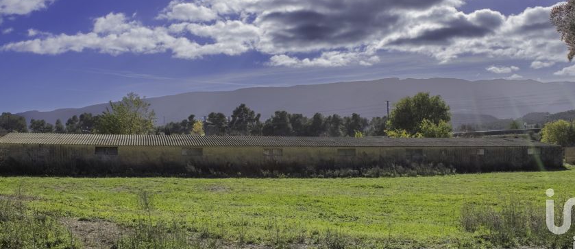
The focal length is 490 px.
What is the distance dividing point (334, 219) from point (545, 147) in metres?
34.1

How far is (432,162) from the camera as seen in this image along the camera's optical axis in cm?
3537

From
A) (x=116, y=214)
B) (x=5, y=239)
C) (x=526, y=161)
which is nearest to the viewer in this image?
(x=5, y=239)

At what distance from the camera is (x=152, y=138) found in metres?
33.5

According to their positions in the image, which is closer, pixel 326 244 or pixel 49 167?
pixel 326 244

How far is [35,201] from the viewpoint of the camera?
41.0ft

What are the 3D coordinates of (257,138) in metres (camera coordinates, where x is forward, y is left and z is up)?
(36.10, 2.19, -1.00)

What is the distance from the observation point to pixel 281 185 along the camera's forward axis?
23973 millimetres

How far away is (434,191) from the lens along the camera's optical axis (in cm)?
2115

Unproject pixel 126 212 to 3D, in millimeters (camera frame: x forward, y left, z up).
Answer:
(11679, 3782, -2061)

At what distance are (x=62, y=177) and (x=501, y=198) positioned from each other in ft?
70.7

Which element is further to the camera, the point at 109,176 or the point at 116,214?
the point at 109,176

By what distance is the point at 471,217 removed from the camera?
34.2ft

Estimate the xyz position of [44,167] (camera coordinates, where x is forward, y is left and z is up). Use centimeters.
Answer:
(2851, 1390, -247)

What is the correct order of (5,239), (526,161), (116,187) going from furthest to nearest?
(526,161)
(116,187)
(5,239)

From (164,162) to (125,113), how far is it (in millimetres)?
25545

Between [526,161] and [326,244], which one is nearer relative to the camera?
[326,244]

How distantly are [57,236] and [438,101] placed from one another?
71461 millimetres

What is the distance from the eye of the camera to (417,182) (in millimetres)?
26501

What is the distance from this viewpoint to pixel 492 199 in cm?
1722

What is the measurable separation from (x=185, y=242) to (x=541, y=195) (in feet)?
51.9

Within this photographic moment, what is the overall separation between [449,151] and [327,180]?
1328 cm

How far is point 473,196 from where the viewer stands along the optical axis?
18.4m
